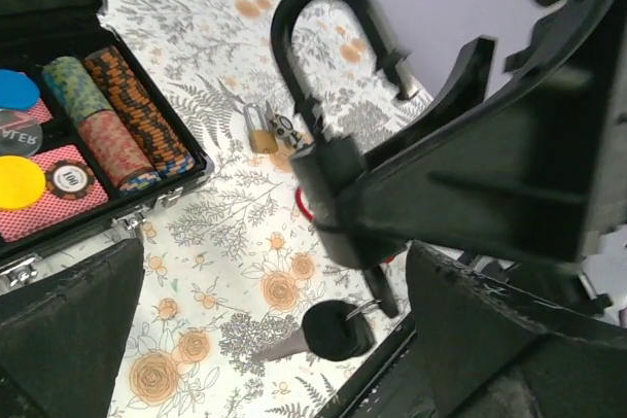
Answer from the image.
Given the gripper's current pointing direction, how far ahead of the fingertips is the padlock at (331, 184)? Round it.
approximately 0.02 m

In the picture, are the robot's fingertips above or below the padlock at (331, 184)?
below

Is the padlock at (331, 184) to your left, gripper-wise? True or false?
false

